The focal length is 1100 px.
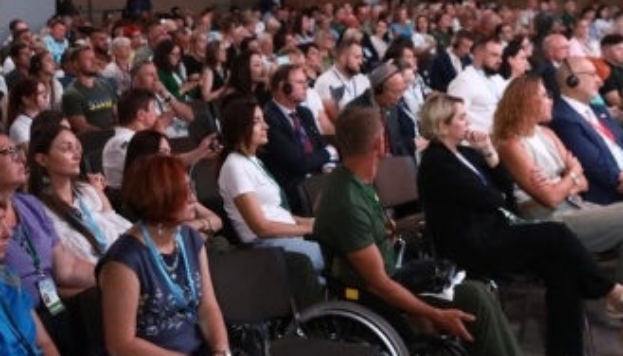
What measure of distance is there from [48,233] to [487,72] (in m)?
4.65

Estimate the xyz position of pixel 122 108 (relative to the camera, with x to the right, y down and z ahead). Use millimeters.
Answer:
(-875, -320, 5063)

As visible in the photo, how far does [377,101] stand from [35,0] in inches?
373

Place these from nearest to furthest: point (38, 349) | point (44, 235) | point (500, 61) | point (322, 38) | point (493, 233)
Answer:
1. point (38, 349)
2. point (44, 235)
3. point (493, 233)
4. point (500, 61)
5. point (322, 38)

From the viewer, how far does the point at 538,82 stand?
15.1ft

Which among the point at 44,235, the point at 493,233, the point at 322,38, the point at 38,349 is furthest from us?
the point at 322,38

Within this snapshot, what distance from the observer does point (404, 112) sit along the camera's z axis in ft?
21.6

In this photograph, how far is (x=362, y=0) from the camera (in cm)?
1974

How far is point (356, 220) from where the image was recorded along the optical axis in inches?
148

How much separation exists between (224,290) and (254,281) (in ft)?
0.40

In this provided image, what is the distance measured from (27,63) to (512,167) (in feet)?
15.4

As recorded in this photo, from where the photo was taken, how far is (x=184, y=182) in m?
3.07

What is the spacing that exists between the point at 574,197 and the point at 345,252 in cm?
151

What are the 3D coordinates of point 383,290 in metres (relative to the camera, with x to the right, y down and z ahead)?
(0.24, 0.38, 3.69)

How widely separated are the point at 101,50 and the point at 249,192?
5.63 m

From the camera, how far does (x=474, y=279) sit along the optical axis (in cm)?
422

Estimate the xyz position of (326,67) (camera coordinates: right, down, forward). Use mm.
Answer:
(129, -945, 9338)

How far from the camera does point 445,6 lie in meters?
14.5

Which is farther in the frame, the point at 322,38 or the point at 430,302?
the point at 322,38

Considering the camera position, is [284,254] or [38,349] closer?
[38,349]

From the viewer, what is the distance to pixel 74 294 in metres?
3.46

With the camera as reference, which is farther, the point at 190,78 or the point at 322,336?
the point at 190,78

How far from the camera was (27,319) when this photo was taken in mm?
2816
